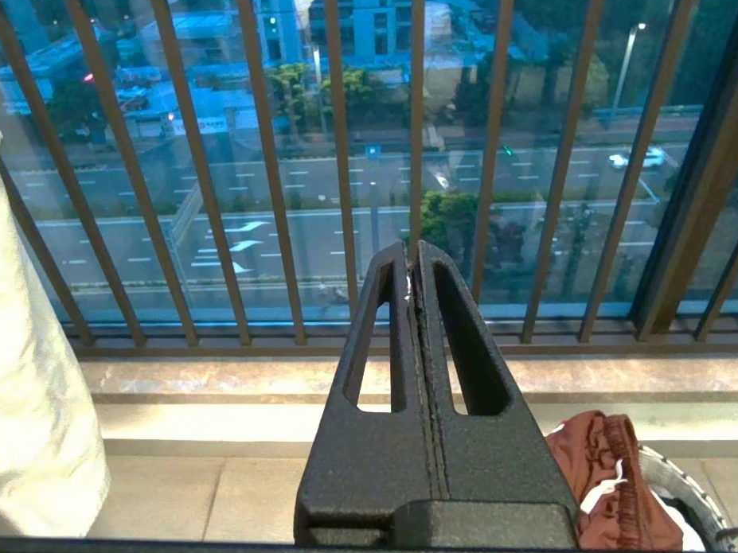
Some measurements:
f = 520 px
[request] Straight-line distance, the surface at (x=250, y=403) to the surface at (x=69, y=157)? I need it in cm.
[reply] 61.6 centimeters
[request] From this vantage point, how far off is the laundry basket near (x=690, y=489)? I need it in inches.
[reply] Around 34.4 inches.
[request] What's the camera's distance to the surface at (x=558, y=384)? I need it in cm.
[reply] That's 113.9 centimeters.
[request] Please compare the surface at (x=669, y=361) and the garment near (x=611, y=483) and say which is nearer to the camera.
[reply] The garment near (x=611, y=483), it seems.
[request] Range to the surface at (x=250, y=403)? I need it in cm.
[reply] I'd estimate 116.0 centimeters.
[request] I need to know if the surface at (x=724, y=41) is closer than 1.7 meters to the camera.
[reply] yes
